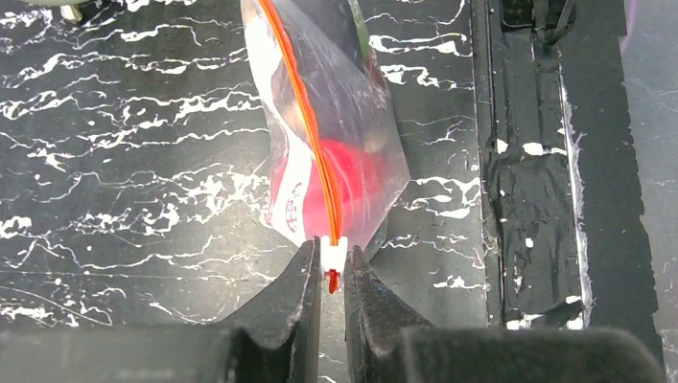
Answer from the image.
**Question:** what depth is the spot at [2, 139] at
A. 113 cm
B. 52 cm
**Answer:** B.

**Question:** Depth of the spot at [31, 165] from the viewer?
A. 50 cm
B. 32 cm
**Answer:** A.

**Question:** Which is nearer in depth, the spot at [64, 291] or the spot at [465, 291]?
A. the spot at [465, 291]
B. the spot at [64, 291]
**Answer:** A.

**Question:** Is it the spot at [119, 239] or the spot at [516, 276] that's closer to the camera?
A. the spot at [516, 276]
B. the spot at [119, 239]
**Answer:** A.

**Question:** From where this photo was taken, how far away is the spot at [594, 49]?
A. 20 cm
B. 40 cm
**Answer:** B.

